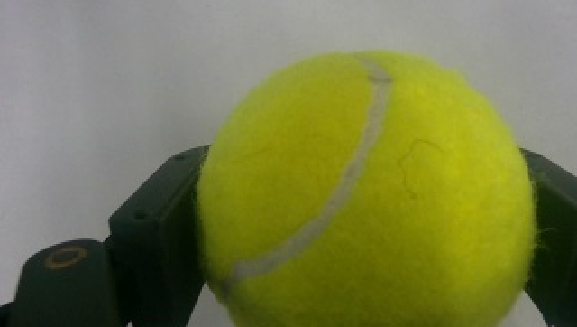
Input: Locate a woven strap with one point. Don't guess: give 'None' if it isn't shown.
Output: None
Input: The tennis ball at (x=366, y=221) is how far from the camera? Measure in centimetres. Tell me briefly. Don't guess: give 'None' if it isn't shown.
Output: 6.3 centimetres, roughly.
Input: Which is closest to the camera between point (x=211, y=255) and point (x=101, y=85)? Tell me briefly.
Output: Point (x=211, y=255) is in front.
